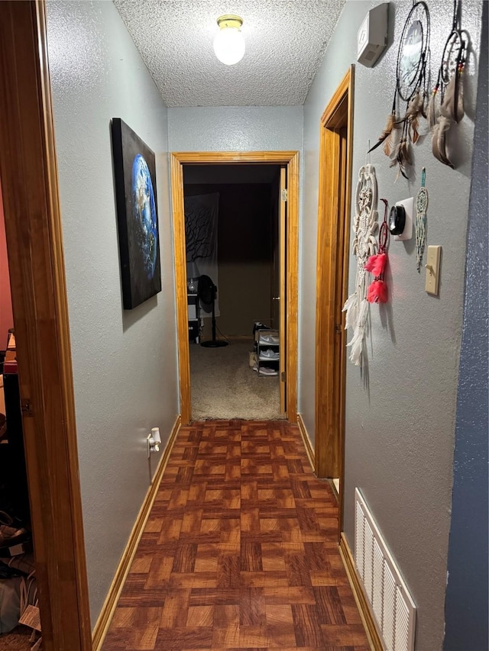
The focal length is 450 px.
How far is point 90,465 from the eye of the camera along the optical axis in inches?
60.3

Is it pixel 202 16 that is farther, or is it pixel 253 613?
pixel 202 16

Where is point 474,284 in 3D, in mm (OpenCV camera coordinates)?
(452, -81, 877)

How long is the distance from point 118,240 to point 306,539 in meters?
1.63

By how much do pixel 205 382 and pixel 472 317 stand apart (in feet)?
12.6

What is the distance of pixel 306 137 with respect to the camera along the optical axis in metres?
3.15

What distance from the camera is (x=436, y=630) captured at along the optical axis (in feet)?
3.39

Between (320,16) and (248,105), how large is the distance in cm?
126

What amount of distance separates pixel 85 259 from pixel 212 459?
6.14 ft

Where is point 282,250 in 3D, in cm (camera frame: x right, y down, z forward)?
(29, -58, 346)

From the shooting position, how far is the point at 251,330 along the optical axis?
6695 mm

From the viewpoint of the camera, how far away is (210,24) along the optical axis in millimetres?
2080

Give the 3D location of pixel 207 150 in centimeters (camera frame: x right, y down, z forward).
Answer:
(-27, -128, 326)

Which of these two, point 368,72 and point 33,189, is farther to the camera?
point 368,72

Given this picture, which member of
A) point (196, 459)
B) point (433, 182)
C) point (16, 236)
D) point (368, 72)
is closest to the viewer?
point (433, 182)

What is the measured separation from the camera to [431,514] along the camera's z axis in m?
1.06

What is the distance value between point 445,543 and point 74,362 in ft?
3.67

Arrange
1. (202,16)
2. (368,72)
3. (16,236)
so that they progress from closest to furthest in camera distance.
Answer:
1. (16,236)
2. (368,72)
3. (202,16)

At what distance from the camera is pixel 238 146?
128 inches

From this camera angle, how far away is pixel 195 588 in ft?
6.02

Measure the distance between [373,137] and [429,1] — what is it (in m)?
0.50

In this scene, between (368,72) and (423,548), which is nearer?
(423,548)

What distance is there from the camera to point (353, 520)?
1849 mm
